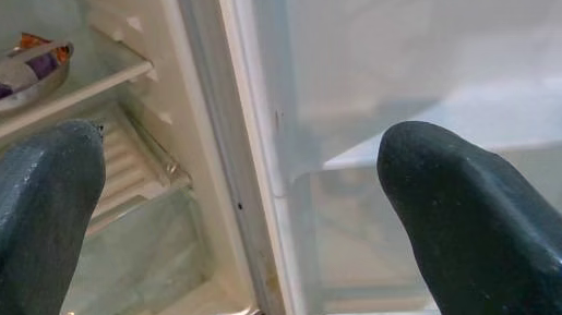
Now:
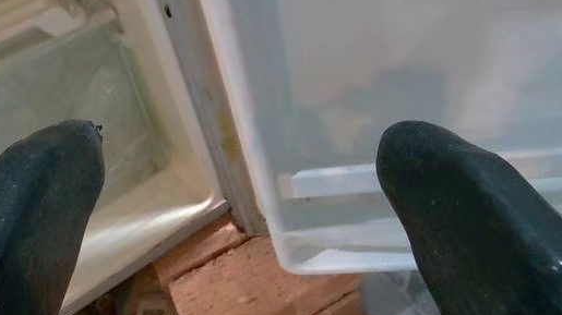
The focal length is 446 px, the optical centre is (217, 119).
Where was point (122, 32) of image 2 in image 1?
[192, 189]
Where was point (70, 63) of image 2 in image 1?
[156, 213]
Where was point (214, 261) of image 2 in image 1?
out of view
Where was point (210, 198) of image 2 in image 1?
[248, 308]
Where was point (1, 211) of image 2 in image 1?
on the gripper
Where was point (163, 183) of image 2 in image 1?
[209, 292]
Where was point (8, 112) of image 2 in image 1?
[111, 249]
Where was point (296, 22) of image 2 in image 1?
[324, 232]
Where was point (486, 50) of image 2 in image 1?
hidden
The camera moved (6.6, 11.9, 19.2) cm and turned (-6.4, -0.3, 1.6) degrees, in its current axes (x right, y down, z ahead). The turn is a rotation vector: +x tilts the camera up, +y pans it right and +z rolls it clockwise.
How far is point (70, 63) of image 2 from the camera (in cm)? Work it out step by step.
Match in image 1: (156, 213)
Lens distortion: small
Corrected for the turn = (156, 213) rotated by (6.4, 0.3, -1.6) degrees = (161, 164)
Parallax in y = 164 - 63 = 101 px
Pixels from centre = 164 - 119 = 45 px
Depth = (focal length * move down - pixels from centre * move ahead) / parallax = (446 * 11.9 - 45 * 19.2) / 101 = (5307.4 - 864) / 101 = 4443.4 / 101 = 44.0 cm
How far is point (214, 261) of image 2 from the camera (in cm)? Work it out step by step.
Match in image 1: out of view, so can't triangulate
Estimated depth ~ 53.1 cm
